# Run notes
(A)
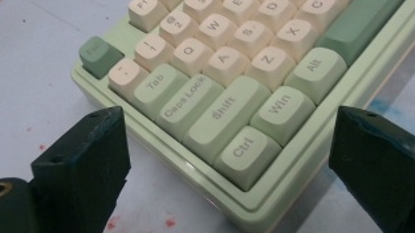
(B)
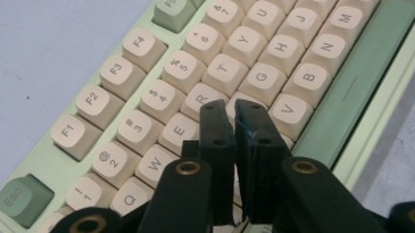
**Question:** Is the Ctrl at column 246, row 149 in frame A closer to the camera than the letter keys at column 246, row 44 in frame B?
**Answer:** yes

